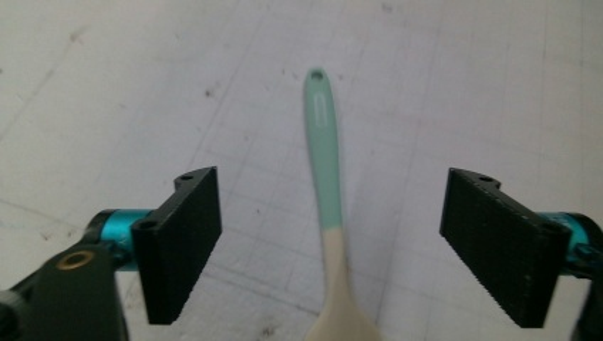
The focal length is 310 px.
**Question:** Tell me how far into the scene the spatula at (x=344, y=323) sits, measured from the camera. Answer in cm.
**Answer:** around 15 cm

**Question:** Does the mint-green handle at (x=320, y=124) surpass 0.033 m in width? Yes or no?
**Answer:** no

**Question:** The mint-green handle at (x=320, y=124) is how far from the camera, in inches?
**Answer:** around 8 in

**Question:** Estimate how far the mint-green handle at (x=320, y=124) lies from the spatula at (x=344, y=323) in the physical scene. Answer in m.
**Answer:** around 0.11 m

